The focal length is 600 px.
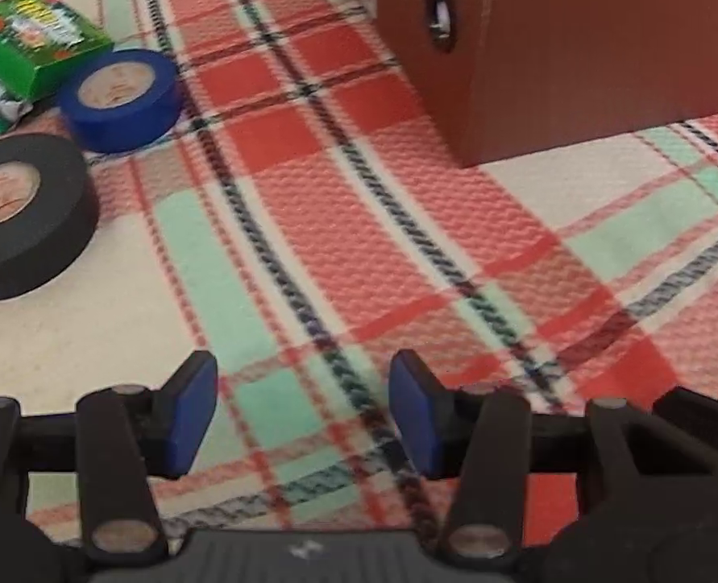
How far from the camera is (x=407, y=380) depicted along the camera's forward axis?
127mm

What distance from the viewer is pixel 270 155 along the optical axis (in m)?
0.23

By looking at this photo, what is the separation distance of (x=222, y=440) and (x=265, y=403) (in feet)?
0.05

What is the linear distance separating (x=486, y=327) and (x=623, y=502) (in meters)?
0.12

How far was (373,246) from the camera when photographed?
0.679 feet

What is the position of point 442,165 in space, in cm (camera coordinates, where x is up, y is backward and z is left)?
(4.9, -23.1, -3.3)

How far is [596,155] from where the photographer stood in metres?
0.23

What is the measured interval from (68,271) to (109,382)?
52mm

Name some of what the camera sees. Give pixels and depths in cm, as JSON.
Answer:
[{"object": "plaid cloth", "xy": [399, 250], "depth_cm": 20.6}, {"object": "open brown box", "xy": [599, 41], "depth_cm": 19.1}, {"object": "blue tape roll", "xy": [118, 98], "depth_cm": 23.7}, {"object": "black tape roll", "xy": [7, 218], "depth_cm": 19.4}]

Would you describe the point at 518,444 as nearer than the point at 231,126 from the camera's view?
Yes

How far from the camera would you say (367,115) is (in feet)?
0.81

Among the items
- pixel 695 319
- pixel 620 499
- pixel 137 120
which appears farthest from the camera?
pixel 137 120

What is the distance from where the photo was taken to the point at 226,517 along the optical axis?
150mm

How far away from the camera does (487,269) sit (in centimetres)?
20.0

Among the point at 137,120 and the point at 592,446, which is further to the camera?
the point at 137,120

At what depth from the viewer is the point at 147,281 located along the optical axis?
0.650 feet

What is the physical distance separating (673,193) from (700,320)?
0.204 feet

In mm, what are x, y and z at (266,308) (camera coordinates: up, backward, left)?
(-5, -191, 30)
